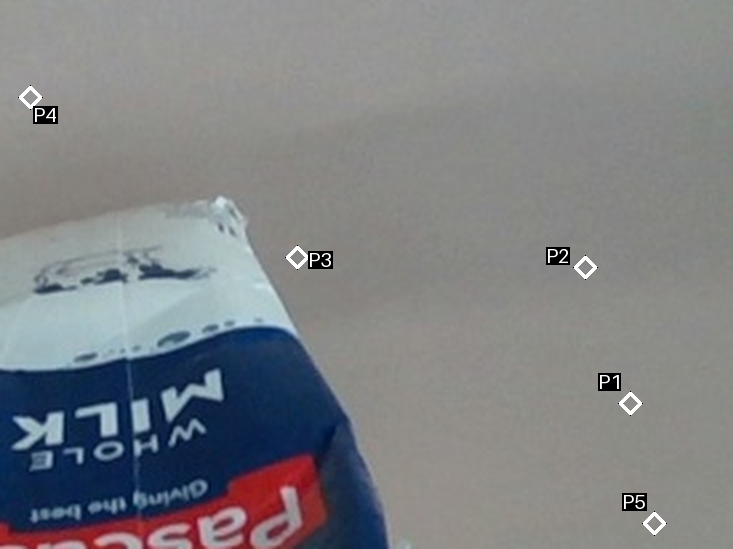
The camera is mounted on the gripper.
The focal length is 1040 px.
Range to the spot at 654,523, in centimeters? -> 47.4
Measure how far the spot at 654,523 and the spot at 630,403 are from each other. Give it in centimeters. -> 6.2
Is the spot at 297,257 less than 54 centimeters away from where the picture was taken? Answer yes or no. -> Yes.
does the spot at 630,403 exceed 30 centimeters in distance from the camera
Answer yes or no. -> Yes.
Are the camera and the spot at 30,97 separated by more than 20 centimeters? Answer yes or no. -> Yes.
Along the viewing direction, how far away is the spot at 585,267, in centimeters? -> 43.2
